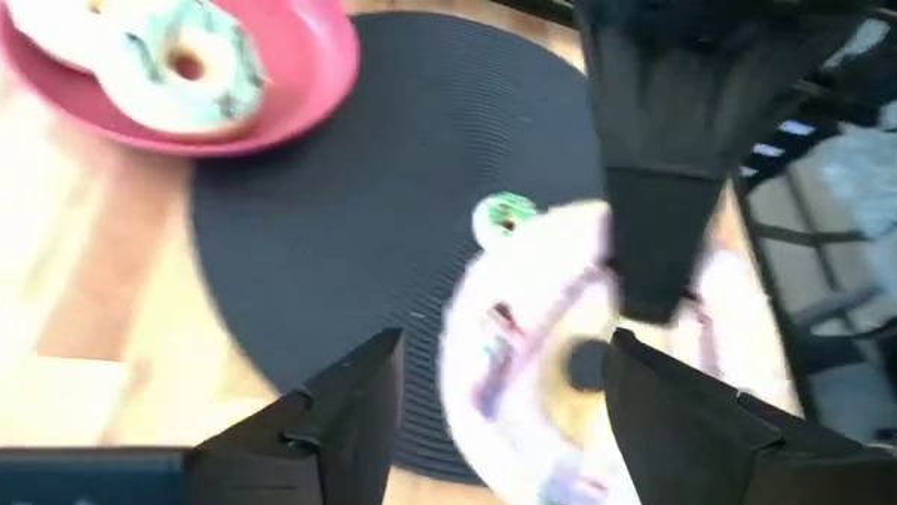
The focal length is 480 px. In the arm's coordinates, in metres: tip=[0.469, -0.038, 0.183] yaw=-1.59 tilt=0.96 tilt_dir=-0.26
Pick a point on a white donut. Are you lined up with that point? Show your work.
White donut: pixel (54, 31)
Spot straight below the gripper: (383, 481)
Offset right in the image ≈ -0.211 m
Offset up in the image ≈ 0.213 m
Image right, in the arm's axes = (cos(yaw), sin(yaw)) = (cos(-1.59), sin(-1.59)) = (-0.019, -1.000)
Image up, in the arm's axes = (-sin(yaw), cos(yaw)) = (1.000, -0.019)
Move = offset right × image right + offset up × image up = -0.211 × (-0.019, -1.000) + 0.213 × (1.000, -0.019) = (0.217, 0.207) m
Target = tip + move = (0.469, -0.038) + (0.217, 0.207) = (0.686, 0.169) m
Distance to move = √(0.217² + 0.207²) = 0.300 m
Lined up (within 0.02 m)? 0.300 ≥ 0.02, so no
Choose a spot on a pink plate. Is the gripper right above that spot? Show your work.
Pink plate: pixel (302, 30)
Spot straight below the gripper: (383, 481)
Offset right in the image ≈ -0.095 m
Offset up in the image ≈ 0.302 m
Image right, in the arm's axes = (cos(yaw), sin(yaw)) = (cos(-1.59), sin(-1.59)) = (-0.019, -1.000)
Image up, in the arm's axes = (-sin(yaw), cos(yaw)) = (1.000, -0.019)
Move = offset right × image right + offset up × image up = -0.095 × (-0.019, -1.000) + 0.302 × (1.000, -0.019) = (0.304, 0.089) m
Target = tip + move = (0.469, -0.038) + (0.304, 0.089) = (0.773, 0.051) m
Distance to move = √(0.304² + 0.089²) = 0.317 m
Lined up (within 0.02 m)? 0.317 ≥ 0.02, so no
